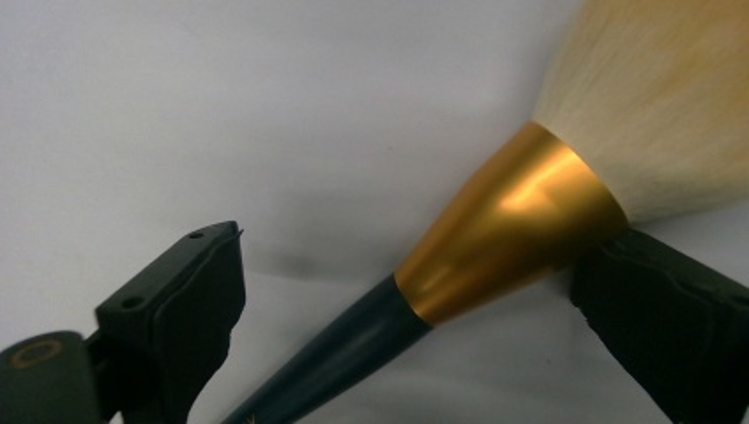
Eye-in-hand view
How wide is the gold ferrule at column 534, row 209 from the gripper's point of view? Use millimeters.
My estimate is 26mm.
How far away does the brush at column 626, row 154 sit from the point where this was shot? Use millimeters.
Its depth is about 75mm.
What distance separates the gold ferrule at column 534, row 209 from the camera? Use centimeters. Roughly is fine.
The depth is 8cm.
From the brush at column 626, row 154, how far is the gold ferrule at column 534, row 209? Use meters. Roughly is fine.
Roughly 0.02m.
